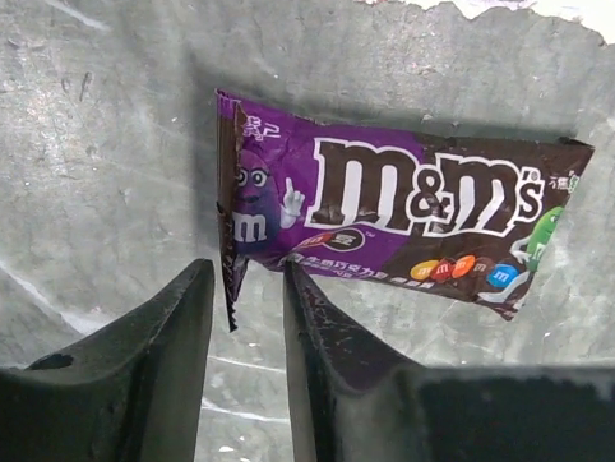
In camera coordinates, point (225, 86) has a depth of 0.129 meters.
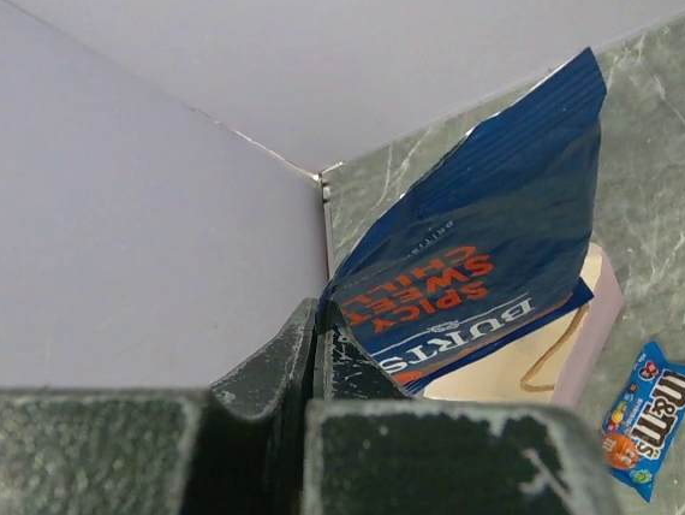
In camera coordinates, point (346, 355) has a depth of 0.094 meters.
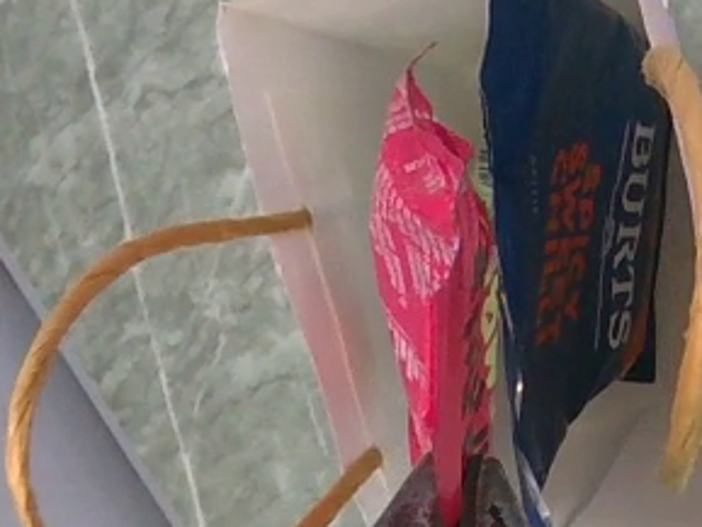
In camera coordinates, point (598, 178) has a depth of 0.292 meters.
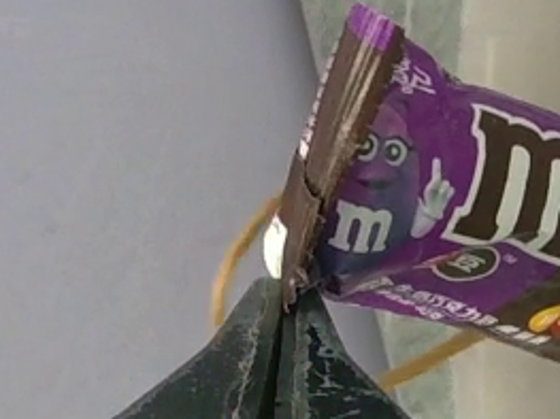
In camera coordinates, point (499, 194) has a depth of 0.149 meters.
